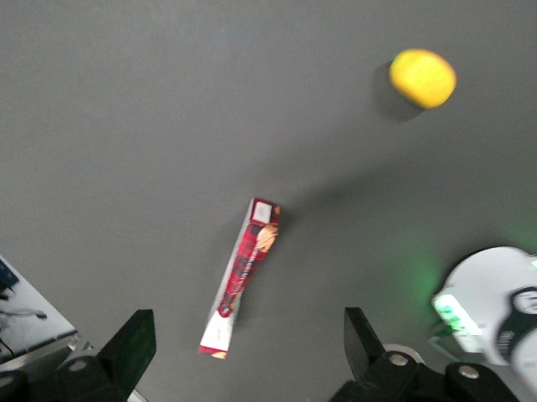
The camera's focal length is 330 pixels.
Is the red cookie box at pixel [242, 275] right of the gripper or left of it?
For the red cookie box, it's left.

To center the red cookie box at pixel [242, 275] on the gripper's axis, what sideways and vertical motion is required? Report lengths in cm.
Move the gripper 2.4 cm left and 8.1 cm down.

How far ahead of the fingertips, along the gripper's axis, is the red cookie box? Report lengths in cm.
I'd say 25.1 cm.

